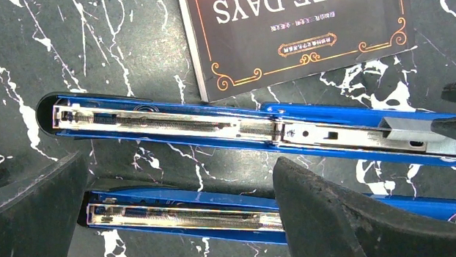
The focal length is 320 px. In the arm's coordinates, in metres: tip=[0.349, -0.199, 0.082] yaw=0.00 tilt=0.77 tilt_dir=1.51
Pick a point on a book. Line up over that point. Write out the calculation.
Book: pixel (295, 9)
Going straight down, the gripper lands at: (173, 145)
Gap right in the image: about 0.075 m
Gap up in the image: about 0.082 m
Image right, in the arm's axes = (cos(yaw), sin(yaw)) = (cos(0.00), sin(0.00)) = (1.000, 0.000)
Image up, in the arm's axes = (-sin(yaw), cos(yaw)) = (0.000, 1.000)
Move = gap right * image right + gap up * image up = 0.075 * (1.000, 0.000) + 0.082 * (0.000, 1.000) = (0.075, 0.082) m
New position = tip + move = (0.349, -0.199) + (0.075, 0.082) = (0.424, -0.117) m
Distance to move = sqrt(0.075^2 + 0.082^2) = 0.111 m
Lined up to begin with (within 0.02 m)? 0.111 >= 0.02, so no
